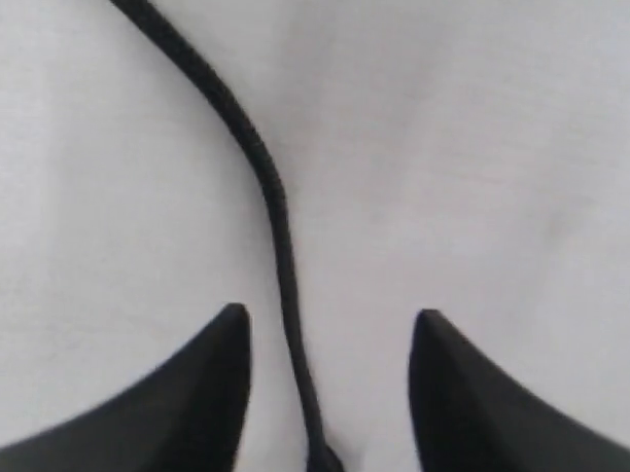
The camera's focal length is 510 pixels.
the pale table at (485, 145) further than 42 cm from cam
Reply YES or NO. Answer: NO
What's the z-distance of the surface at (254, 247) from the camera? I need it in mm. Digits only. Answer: 170
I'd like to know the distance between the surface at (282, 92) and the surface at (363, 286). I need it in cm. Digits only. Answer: 8
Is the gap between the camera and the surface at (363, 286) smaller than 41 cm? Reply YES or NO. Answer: YES
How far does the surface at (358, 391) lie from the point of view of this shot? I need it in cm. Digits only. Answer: 21
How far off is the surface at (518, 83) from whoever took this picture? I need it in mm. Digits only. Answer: 163
